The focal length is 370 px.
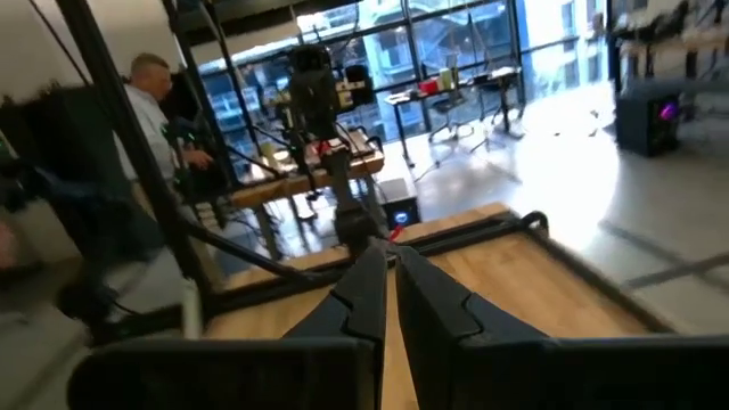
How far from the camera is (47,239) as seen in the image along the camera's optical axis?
378.3 centimetres

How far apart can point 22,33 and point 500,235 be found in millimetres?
4114

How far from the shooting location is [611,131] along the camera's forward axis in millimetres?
3590

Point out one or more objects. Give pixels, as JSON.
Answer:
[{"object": "person", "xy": [149, 104]}]

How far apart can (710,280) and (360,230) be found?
5.819 ft

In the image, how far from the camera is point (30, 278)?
3.961 m

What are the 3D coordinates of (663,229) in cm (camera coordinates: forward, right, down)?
(205.2, 169.3, 15.3)

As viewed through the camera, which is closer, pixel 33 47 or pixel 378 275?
pixel 378 275

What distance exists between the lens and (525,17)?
14.309 feet

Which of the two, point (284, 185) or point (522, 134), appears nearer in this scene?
point (284, 185)

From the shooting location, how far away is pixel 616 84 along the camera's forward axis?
3.679 m

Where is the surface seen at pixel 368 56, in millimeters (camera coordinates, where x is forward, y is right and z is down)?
(4443, 94, -1746)

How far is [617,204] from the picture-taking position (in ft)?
7.916

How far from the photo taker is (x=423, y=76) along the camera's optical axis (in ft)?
14.853

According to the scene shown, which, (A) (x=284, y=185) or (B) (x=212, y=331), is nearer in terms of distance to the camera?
(B) (x=212, y=331)

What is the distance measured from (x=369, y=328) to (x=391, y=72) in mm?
4734

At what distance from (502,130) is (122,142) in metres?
4.617

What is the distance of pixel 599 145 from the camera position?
11.239ft
